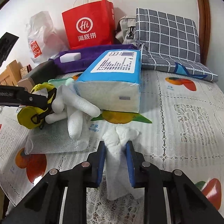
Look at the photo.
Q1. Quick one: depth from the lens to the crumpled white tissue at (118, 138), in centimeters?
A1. 12.0 cm

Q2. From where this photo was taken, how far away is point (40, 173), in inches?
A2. 4.0 in

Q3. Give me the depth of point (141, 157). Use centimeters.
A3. 8.2 cm

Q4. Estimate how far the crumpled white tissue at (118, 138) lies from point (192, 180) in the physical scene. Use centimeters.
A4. 10.6 cm

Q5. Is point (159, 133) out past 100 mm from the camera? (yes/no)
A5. yes

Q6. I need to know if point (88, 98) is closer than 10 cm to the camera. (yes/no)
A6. no

